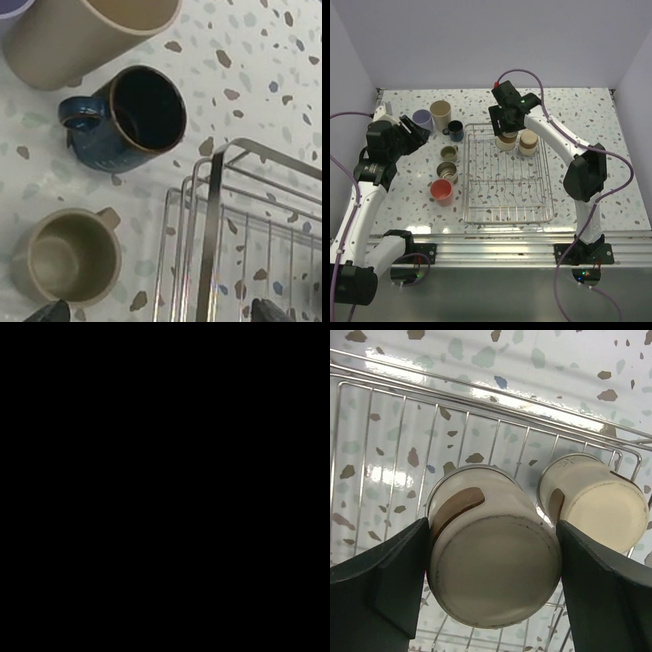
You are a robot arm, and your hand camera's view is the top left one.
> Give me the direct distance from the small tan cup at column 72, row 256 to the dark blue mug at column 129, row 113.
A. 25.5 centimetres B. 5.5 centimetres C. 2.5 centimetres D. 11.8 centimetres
D.
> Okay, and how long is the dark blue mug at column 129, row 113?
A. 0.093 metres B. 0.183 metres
A.
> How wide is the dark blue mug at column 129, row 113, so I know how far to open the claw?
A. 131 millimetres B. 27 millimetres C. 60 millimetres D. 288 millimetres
C.
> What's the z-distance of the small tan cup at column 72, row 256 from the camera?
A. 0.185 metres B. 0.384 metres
B.
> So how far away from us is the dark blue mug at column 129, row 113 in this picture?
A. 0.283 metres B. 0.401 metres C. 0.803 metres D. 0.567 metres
B.
